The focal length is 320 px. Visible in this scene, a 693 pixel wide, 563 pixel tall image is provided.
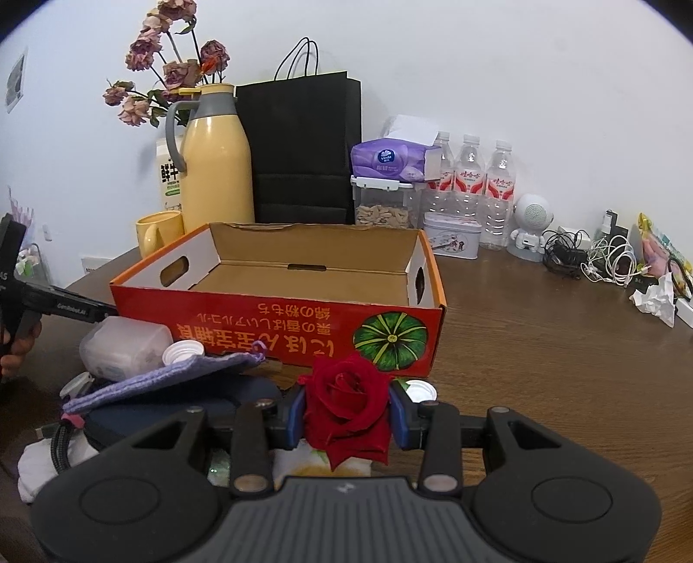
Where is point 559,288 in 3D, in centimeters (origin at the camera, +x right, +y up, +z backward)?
(35.4, 4.0, -45.2)

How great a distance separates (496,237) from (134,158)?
3.418 feet

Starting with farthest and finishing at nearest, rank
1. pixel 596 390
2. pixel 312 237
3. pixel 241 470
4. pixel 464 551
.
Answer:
pixel 312 237, pixel 596 390, pixel 241 470, pixel 464 551

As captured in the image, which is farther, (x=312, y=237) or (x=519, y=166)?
(x=519, y=166)

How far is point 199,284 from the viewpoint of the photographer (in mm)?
427

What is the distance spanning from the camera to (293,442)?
90 millimetres

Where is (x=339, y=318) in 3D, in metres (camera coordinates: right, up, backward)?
(-0.006, -0.005, -0.247)

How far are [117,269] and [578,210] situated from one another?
3.113ft

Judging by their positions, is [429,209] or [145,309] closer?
[145,309]

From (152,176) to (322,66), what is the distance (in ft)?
1.95

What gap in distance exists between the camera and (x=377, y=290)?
1.359 ft

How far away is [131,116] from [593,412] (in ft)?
2.83

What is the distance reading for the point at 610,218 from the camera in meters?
0.50

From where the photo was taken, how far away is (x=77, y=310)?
0.22 metres

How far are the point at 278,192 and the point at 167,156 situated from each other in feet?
0.87

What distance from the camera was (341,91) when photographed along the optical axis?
0.47m

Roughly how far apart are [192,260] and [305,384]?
37.1 centimetres

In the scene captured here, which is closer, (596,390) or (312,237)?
(596,390)

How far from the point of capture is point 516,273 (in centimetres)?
49.7

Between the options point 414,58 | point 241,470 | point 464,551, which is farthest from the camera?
point 414,58

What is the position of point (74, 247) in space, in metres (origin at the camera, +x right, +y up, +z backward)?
(-1.237, 0.293, -1.044)

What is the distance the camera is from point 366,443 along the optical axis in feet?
0.37

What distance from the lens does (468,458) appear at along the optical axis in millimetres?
187
